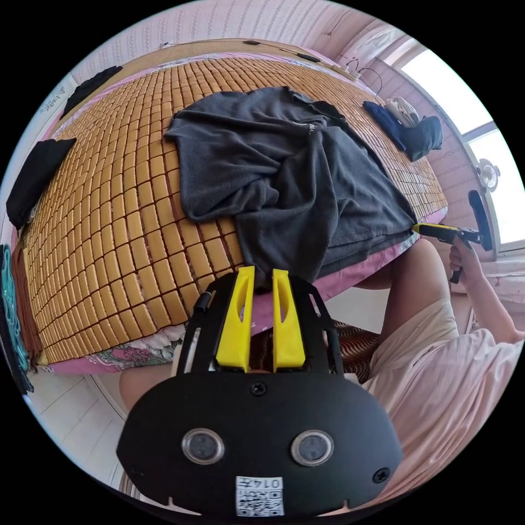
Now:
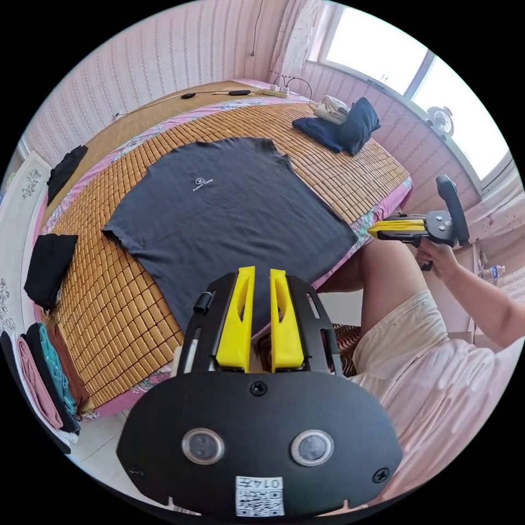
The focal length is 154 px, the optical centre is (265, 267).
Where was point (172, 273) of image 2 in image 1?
[186, 195]
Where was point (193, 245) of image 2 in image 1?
[232, 167]
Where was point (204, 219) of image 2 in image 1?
[256, 141]
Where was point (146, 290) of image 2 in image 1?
[135, 214]
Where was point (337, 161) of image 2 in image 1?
[399, 157]
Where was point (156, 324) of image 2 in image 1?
[136, 271]
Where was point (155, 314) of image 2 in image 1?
[139, 254]
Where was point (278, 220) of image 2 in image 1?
[347, 183]
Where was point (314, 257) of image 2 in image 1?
[376, 242]
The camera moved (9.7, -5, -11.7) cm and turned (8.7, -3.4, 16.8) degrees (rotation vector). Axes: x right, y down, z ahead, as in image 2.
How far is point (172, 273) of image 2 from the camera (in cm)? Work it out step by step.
In image 1: (186, 195)
Lens distortion: too large to triangulate
Depth ≈ 32.0 cm
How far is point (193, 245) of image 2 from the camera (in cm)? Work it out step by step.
In image 1: (232, 167)
Lens distortion: too large to triangulate
Depth ≈ 34.4 cm
